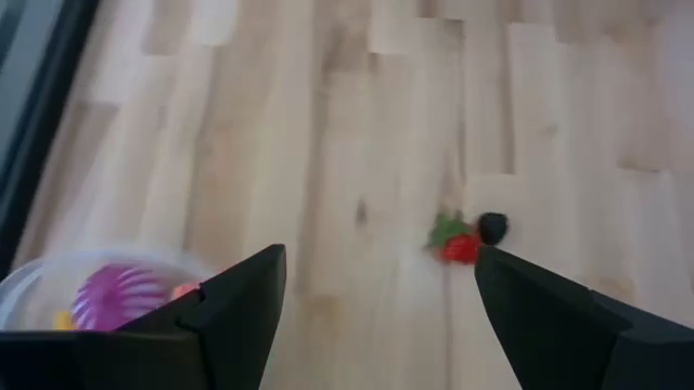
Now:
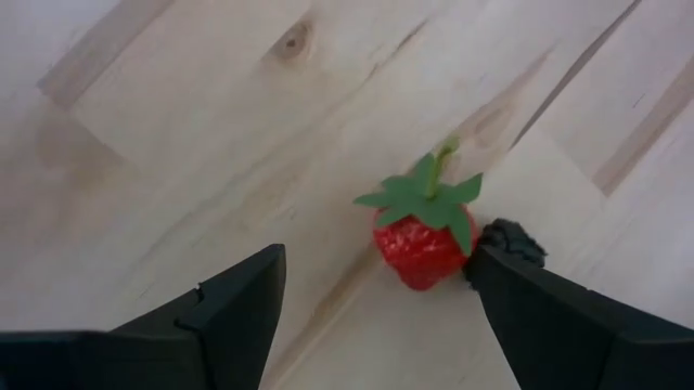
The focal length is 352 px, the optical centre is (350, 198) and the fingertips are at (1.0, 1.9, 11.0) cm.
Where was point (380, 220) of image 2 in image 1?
[438, 249]
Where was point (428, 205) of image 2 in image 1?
[450, 231]
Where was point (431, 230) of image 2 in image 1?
[457, 237]
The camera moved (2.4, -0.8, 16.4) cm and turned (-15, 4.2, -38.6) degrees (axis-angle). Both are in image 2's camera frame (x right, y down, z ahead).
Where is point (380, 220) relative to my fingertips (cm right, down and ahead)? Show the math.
Match in image 1: (438, 249)
Lens distortion: small
With the camera's turn undone = (438, 249) rotated by (15, -4.2, 38.6) degrees = (391, 197)
Disparity in y = 197 - 220 = -23 px
Pixels from centre = 197 - 198 = -1 px
Depth = (focal length · move down - pixels from centre · move ahead) / disparity = (352 · (-0.8) - (-1) · 16.4) / (-23) = (-281.6 - (-16.4)) / (-23) = -265.2 / (-23) = 11.5 cm
Right of the camera = (x - centre x) · depth / focal length = (380 - 350) · 11.5 / 352 = 1.0 cm
Down from the camera = (y - centre y) · depth / focal length = (220 - 198) · 11.5 / 352 = 0.7 cm
From the fingertips = (right, down, depth) - fingertips = (1.0, 0.7, 11.5) - (1.0, 1.9, 11.0) = (0.0, -1.2, 0.5) cm
Between the fingers? maybe
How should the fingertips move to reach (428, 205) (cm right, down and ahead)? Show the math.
Match in image 1: (450, 231)
Lens distortion: small
With the camera's turn undone = (450, 231) rotated by (15, -4.2, 38.6) degrees = (412, 191)
Disparity in x = 412 - 428 = -16 px
Pixels from centre = 412 - 350 = 62 px
Depth = (focal length · move right - pixels from centre · move ahead) / disparity = (352 · 2.4 - 62 · 16.4) / (-16) = (844.8 - 1016.8) / (-16) = -172 / (-16) = 10.8 cm
Right of the camera = (x - centre x) · depth / focal length = (428 - 350) · 10.8 / 352 = 2.4 cm
Down from the camera = (y - centre y) · depth / focal length = (205 - 198) · 10.8 / 352 = 0.2 cm
From the fingertips = (right, down, depth) - fingertips = (2.4, 0.2, 10.8) - (1.0, 1.9, 11.0) = (1.4, -1.7, -0.2) cm
Between the fingers? maybe
